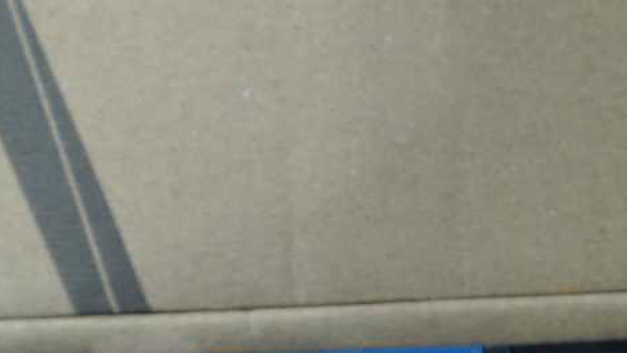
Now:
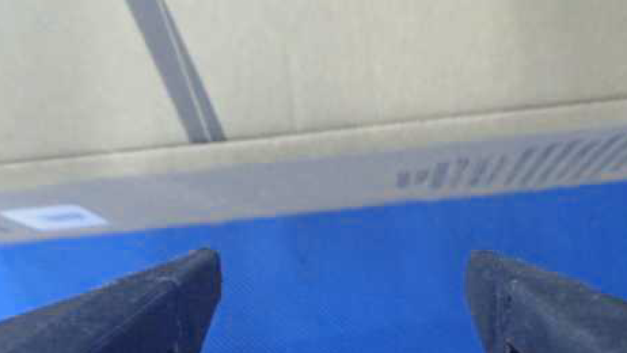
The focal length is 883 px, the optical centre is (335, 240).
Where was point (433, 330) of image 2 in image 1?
out of view
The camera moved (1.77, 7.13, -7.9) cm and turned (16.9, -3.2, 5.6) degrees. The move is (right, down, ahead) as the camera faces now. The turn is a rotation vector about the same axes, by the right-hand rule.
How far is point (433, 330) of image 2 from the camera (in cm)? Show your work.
Same point in image 1: out of view, so can't triangulate
Depth ≈ 26.2 cm
